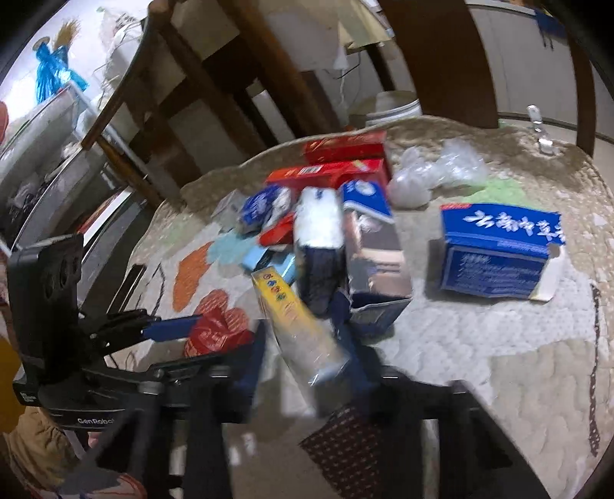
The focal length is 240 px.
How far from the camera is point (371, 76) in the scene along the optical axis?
39.15 inches

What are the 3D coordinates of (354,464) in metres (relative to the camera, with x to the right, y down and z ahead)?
(0.029, 0.110, 0.094)

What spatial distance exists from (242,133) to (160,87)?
22.0cm

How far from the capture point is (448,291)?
0.134 metres

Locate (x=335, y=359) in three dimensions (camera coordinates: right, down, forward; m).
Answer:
(0.015, 0.042, 0.098)

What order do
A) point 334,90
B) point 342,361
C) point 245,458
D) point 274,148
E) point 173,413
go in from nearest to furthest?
point 173,413 < point 342,361 < point 245,458 < point 274,148 < point 334,90

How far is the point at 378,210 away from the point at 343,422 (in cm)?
13.2

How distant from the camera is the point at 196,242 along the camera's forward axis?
0.370 m

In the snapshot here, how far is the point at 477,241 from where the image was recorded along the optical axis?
100 mm

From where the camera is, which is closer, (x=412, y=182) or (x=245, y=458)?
(x=245, y=458)

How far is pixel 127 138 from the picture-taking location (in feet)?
1.423

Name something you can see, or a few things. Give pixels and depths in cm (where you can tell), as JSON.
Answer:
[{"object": "clear plastic bag", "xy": [434, 173]}, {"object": "blue carton", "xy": [495, 250], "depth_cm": 9.4}]

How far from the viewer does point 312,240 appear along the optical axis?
11.8 cm

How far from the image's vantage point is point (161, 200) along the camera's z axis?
51.6cm

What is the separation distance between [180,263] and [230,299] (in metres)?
0.176

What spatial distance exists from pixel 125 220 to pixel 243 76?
48.8 centimetres

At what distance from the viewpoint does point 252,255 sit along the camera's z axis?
0.223 m
